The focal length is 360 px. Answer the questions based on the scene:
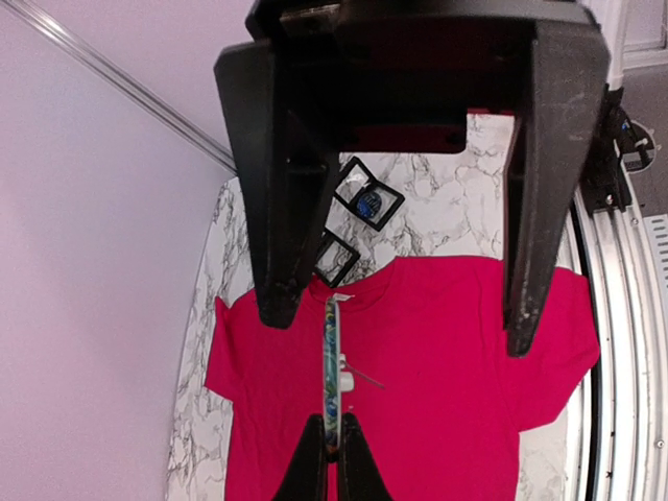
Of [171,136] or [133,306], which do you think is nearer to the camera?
[133,306]

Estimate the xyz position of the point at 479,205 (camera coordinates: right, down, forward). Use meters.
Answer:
(0.209, -0.057, 0.470)

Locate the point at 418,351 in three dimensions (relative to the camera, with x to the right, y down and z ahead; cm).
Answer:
(11.2, 13.6, 43.5)

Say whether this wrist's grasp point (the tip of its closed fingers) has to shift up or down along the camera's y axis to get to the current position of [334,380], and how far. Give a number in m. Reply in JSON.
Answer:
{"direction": "up", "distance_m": 0.021}

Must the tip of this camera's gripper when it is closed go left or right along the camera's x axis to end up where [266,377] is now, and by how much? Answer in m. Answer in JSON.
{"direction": "left", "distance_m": 0.106}

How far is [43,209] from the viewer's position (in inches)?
19.19

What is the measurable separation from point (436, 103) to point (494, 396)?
1.209ft

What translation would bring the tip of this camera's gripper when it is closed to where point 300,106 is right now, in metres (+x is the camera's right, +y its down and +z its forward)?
(-0.009, -0.093, 0.006)

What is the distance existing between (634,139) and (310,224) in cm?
53.6

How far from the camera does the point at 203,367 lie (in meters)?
0.645

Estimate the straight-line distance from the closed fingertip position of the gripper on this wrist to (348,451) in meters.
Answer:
0.026

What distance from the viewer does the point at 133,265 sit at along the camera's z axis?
2.090 ft

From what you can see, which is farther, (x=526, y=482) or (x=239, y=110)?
(x=526, y=482)

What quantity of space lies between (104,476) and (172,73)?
817mm

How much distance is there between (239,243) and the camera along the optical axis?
73.0 centimetres

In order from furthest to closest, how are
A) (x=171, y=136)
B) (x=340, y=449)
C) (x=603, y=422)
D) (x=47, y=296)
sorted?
(x=171, y=136)
(x=47, y=296)
(x=603, y=422)
(x=340, y=449)

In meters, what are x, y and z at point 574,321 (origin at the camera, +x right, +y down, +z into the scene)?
(0.286, 0.090, 0.345)

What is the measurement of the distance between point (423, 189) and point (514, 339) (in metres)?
0.480

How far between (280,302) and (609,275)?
0.437 metres

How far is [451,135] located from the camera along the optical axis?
11.6cm

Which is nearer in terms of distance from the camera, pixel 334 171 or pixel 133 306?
pixel 334 171

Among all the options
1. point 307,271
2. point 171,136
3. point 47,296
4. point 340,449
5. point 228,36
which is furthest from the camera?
point 171,136

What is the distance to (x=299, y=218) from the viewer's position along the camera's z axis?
4.41 inches

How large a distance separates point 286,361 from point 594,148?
547mm

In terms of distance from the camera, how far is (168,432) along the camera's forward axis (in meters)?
0.626

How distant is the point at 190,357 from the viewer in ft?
2.227

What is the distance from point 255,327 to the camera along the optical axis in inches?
23.76
